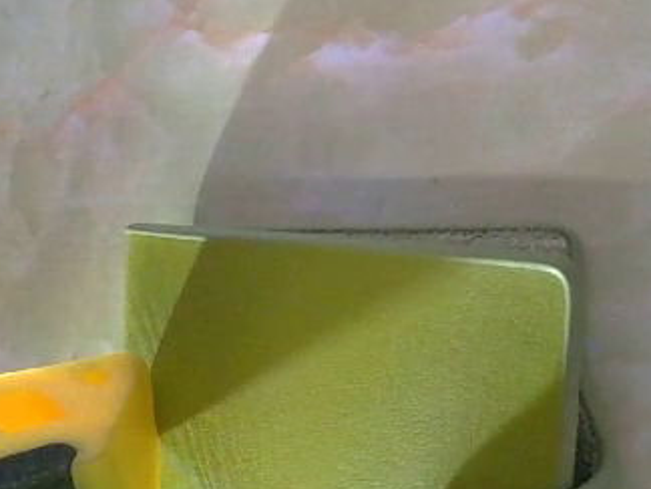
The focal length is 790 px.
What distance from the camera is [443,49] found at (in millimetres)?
112

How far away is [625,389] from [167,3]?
10.3 centimetres

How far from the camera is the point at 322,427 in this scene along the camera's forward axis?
4.10 inches

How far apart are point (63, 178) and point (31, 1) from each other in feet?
0.130

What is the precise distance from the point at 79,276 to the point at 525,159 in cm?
9.5

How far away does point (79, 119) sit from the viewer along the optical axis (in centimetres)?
16.0

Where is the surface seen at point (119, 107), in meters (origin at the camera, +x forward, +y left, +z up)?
(0.152, 0.039, 0.026)

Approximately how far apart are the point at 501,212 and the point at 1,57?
12.4 centimetres

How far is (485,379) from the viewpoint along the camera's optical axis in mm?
91

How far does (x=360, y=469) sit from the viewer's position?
10.1 centimetres

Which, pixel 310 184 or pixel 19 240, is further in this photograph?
pixel 19 240

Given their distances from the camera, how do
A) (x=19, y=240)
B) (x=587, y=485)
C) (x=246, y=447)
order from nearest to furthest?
1. (x=587, y=485)
2. (x=246, y=447)
3. (x=19, y=240)

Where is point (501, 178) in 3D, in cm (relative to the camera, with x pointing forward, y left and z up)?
(10.6, -2.4, 0.9)

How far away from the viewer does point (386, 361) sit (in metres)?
0.098

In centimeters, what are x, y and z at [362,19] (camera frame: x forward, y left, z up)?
(12.0, -0.6, 3.4)

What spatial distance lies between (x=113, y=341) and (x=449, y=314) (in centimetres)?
8.2

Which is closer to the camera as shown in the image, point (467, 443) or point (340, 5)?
point (467, 443)

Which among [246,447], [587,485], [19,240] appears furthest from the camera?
[19,240]

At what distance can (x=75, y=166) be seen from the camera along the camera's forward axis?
16.0cm

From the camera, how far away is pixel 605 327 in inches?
3.80

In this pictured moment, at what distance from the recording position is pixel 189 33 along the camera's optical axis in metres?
0.142

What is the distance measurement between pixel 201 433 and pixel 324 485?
2.2cm

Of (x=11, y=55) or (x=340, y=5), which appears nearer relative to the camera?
(x=340, y=5)
